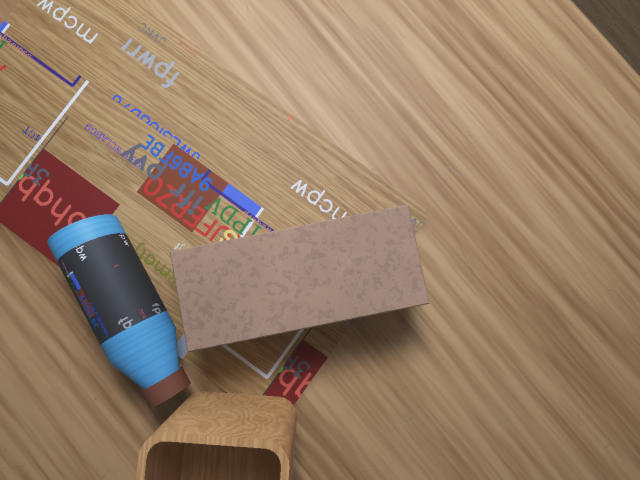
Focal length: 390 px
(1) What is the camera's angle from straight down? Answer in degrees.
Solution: roughly 3°
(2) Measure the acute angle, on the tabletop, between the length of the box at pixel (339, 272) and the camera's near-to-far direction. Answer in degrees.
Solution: roughly 78°
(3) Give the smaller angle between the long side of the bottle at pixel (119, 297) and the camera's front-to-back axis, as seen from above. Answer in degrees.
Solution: roughly 30°
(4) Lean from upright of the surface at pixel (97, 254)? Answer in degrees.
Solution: roughly 63°
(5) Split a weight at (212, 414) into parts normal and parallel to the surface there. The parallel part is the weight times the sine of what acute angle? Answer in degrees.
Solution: roughly 90°
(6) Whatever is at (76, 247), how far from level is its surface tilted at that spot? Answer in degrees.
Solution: roughly 4°
